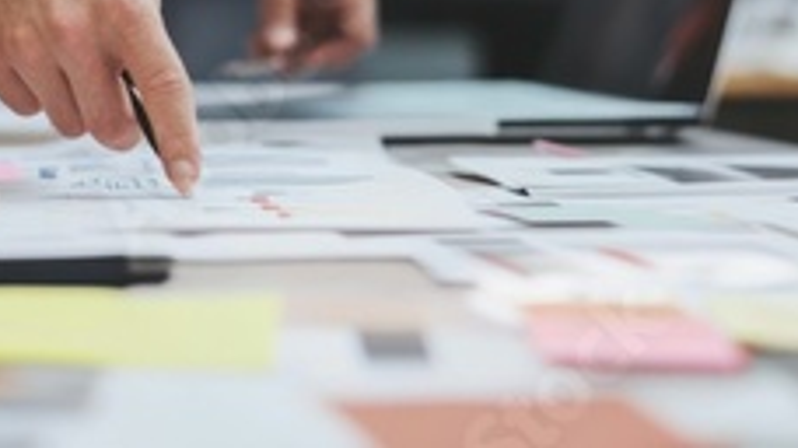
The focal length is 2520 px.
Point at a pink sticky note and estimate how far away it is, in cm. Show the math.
Position in the image: (635, 341)
Edge pixels: (530, 330), (747, 351)
Apparent size = √((747 − 530)² + (351 − 330)²) = 218 px
Real size ≈ 6.7 cm
Depth = focal length × real size / apparent size = 2520 × 6.7 / 218 = 77.4 cm
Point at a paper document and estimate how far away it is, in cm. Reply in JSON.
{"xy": [712, 180], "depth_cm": 107.7}
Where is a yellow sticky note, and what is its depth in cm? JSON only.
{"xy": [57, 327], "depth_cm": 78.7}
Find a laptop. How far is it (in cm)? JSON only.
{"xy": [610, 5], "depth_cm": 155.7}
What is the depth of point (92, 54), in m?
0.980
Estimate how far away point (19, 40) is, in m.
0.989
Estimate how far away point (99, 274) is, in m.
0.844
